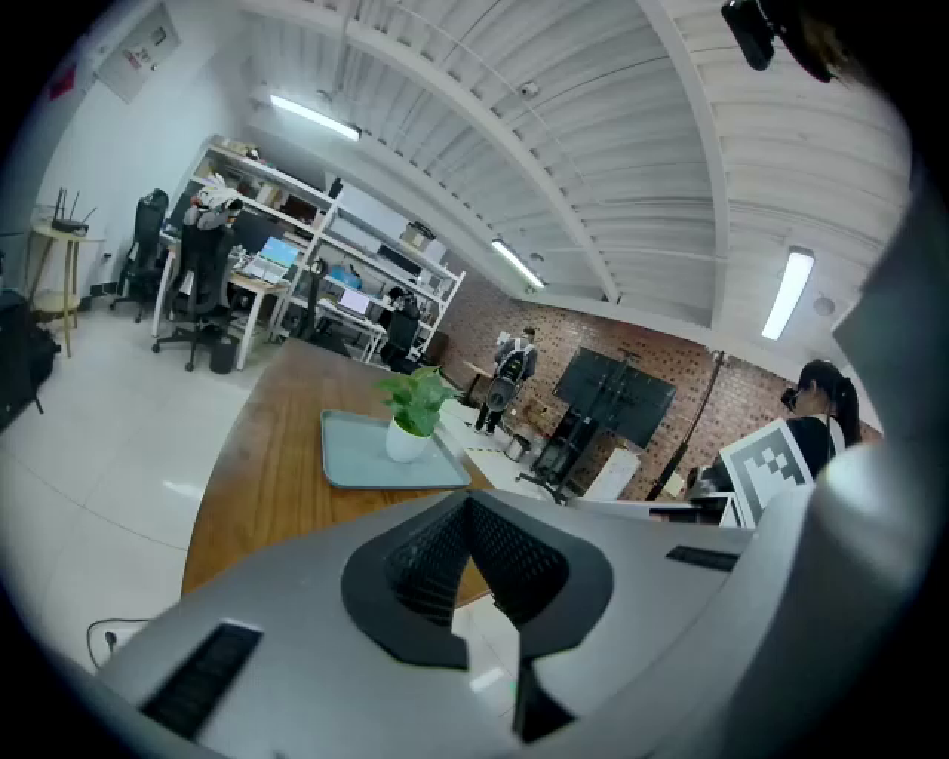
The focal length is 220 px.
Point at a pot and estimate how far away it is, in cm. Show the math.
Position in the image: (404, 446)
Opposite edges: (388, 436), (421, 453)
Apparent span = √((421 − 388)² + (453 − 436)²) = 37 px
Physical span ≈ 8.1 cm
Distance = focal length × physical span ÷ apparent span = 220 × 8.1 ÷ 37 = 48.2 cm
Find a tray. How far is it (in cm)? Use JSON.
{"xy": [358, 463], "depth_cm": 40.2}
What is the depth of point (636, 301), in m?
2.898
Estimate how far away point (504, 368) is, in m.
3.062
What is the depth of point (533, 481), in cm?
229.6
